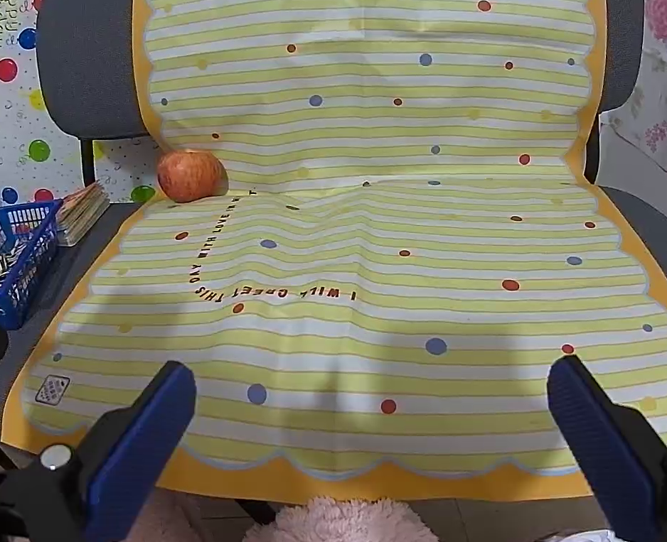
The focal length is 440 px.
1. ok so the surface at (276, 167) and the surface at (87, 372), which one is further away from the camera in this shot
Probably the surface at (276, 167).
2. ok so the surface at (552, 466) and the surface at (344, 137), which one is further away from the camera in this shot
Probably the surface at (344, 137).
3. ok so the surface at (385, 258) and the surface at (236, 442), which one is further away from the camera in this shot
Probably the surface at (385, 258).
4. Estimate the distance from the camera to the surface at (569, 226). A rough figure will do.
I'd estimate 41 cm.
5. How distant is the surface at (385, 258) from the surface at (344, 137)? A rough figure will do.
Looks like 20 cm.
